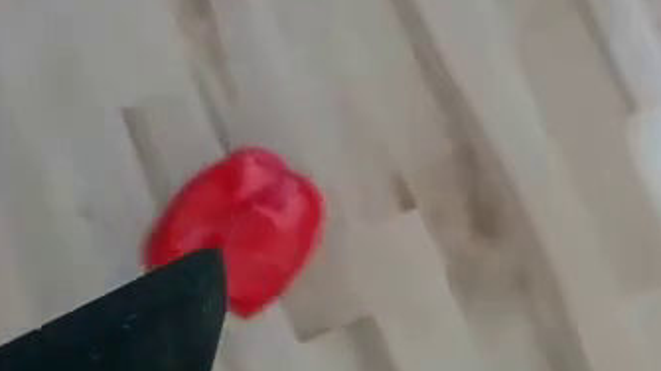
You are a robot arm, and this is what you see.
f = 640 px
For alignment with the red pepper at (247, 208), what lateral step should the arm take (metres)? left by 0.088 m
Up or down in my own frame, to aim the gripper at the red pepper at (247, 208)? down
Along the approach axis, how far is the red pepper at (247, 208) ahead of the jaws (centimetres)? approximately 17.0 cm
